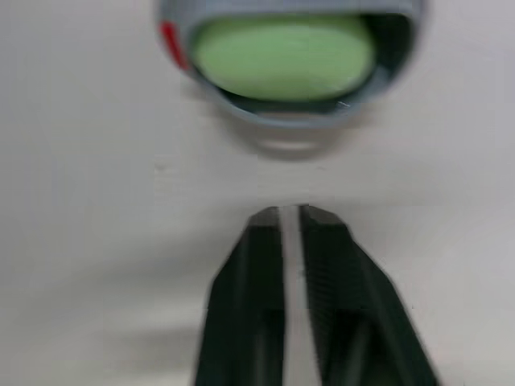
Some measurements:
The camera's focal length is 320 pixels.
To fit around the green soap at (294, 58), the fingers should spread 0.020 meters.
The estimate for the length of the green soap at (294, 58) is 0.045 meters.
